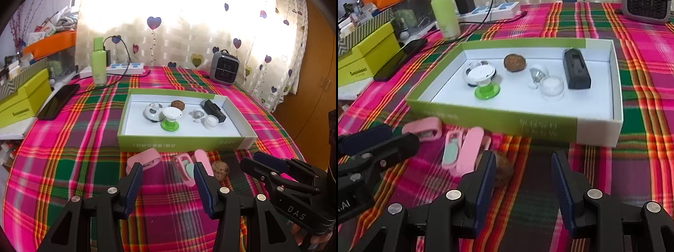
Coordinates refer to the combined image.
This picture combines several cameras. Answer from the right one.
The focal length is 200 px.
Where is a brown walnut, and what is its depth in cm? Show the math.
Location: (514, 62)
Opposite edges: (503, 63), (526, 63)
Span in the image = 526 − 503 = 23 px
True span ≈ 3.1 cm
Depth = focal length × true span / span in the image = 200 × 3.1 / 23 = 27.0 cm
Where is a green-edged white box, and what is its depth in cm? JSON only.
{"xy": [617, 90], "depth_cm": 17.6}
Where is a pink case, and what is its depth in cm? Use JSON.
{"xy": [424, 132], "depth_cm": 20.9}
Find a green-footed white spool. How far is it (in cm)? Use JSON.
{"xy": [484, 80], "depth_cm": 22.5}
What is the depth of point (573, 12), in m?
0.435
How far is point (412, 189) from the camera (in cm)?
16.7
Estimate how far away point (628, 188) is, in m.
0.134
